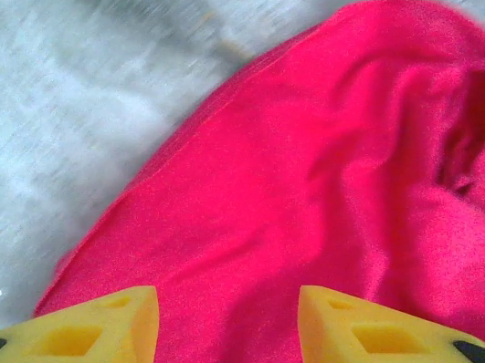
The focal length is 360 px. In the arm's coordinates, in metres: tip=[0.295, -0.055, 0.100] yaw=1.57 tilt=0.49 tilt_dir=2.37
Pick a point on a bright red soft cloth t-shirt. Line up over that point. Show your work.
Bright red soft cloth t-shirt: pixel (344, 166)
Spot straight below the gripper: (170, 232)
Gap right in the picture ≈ 0.092 m
Gap up in the picture ≈ 0.028 m
Picture right, in the arm's axes = (cos(yaw), sin(yaw)) = (cos(1.57), sin(1.57)) = (0.001, 1.000)
Picture up, in the arm's axes = (-sin(yaw), cos(yaw)) = (-1.000, 0.001)
Move = gap right × picture right + gap up × picture up = 0.092 × (0.001, 1.000) + 0.028 × (-1.000, 0.001) = (-0.028, 0.092) m
Goal = tip + move = (0.295, -0.055) + (-0.028, 0.092) = (0.267, 0.037) m
Length of the move = √((-0.028)² + 0.092²) = 0.096 m
Lined up already (within 0.02 m)? 0.096 ≥ 0.02, so no
